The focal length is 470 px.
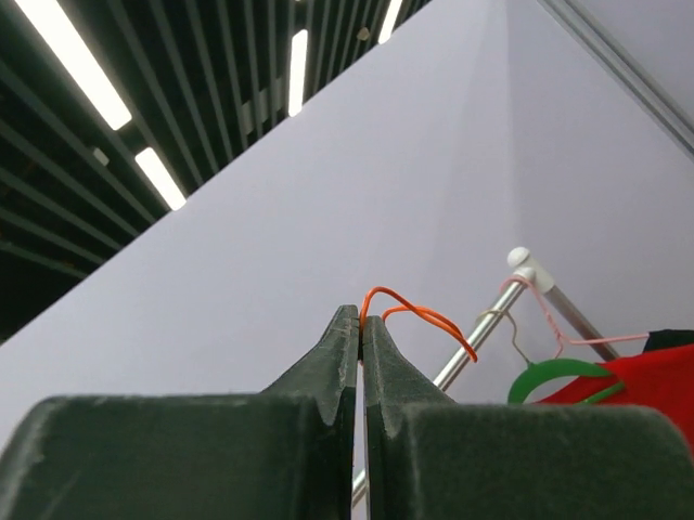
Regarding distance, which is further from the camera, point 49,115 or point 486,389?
point 49,115

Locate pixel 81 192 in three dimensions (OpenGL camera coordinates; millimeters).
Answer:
(-1389, 355, -2495)

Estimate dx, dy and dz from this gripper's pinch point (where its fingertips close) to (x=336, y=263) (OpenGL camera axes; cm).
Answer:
(-1.9, 1.4, -52.6)

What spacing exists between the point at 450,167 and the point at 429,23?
0.818ft

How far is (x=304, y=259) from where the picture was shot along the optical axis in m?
0.670

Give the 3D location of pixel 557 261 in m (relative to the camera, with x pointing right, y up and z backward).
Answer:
(0.331, -0.003, -0.720)

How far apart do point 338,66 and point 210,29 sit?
1621 mm

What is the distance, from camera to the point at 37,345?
0.600m

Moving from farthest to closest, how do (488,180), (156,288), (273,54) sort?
1. (273,54)
2. (488,180)
3. (156,288)

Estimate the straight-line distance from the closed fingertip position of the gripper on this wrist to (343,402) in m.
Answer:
0.071

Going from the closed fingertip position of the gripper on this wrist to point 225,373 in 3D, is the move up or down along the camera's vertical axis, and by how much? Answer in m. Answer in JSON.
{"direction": "down", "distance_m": 0.131}

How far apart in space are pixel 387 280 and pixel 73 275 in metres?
3.035

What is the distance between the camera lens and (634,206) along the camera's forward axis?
2.471 feet

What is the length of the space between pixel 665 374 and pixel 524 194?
1.142 ft

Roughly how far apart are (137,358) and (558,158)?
0.699 metres

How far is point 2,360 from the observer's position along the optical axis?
59.0cm

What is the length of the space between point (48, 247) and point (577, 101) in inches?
112.72

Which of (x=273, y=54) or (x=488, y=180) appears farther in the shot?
(x=273, y=54)

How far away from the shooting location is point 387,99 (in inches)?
28.76

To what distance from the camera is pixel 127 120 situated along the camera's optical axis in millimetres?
2290

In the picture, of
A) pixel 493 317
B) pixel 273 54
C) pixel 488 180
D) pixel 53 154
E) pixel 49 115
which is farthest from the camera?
pixel 273 54

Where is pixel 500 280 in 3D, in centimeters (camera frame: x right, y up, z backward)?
(23.4, -3.1, -70.3)

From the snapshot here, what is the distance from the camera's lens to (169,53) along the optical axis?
2.159 meters

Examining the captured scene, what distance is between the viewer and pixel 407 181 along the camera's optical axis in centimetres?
71.1

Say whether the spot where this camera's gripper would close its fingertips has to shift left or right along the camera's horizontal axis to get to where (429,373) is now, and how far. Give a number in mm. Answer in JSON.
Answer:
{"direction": "right", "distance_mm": 115}

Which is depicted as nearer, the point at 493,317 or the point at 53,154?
the point at 493,317

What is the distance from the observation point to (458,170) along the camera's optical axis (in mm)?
725
